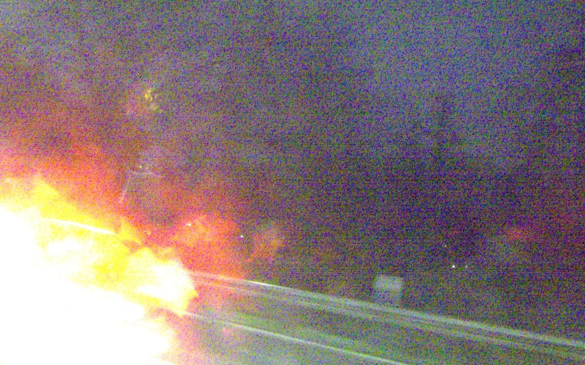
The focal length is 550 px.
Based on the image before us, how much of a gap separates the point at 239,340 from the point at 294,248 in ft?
27.3

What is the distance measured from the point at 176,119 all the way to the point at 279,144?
8.49 m

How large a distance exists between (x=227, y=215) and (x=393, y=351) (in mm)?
9729

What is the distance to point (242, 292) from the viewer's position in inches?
435

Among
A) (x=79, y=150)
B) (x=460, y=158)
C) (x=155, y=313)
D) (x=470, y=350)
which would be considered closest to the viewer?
(x=155, y=313)

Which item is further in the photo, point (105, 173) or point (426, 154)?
point (426, 154)

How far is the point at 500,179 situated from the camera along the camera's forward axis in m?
26.0

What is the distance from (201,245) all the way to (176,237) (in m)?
3.43

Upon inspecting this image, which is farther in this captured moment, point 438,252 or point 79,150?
point 438,252

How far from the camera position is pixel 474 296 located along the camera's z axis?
1418 cm

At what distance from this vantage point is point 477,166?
147ft

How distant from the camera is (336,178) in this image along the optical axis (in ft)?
58.6

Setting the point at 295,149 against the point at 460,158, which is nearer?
the point at 295,149

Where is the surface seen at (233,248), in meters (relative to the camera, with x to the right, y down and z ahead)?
(-1.77, 1.97, 17.11)

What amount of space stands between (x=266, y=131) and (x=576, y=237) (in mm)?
27530

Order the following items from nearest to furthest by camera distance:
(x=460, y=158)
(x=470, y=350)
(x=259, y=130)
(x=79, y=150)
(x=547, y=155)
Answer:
(x=547, y=155), (x=470, y=350), (x=259, y=130), (x=79, y=150), (x=460, y=158)

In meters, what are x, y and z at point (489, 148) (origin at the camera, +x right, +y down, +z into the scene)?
(4.19, -0.71, 11.55)

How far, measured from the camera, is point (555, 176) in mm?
11716

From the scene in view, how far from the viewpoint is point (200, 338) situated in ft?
28.7

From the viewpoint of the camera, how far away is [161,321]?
502 centimetres

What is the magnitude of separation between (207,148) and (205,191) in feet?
4.99

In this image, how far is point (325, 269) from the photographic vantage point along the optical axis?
1567 cm

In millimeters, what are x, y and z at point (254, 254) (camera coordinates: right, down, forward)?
(-1075, 2018, 16029)
